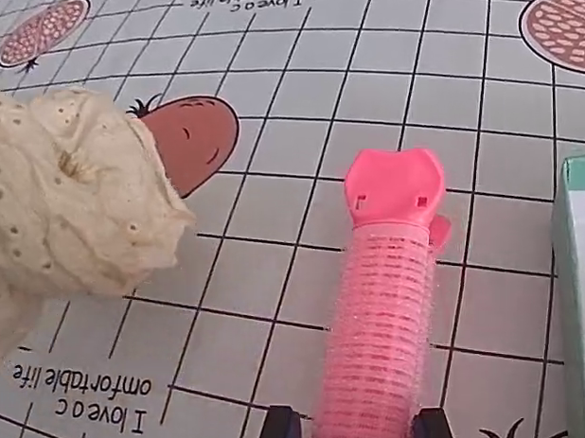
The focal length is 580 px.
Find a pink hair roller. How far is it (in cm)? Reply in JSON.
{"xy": [393, 190], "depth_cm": 15.7}
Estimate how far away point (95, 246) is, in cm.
12.8
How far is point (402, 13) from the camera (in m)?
0.258
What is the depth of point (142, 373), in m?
0.193
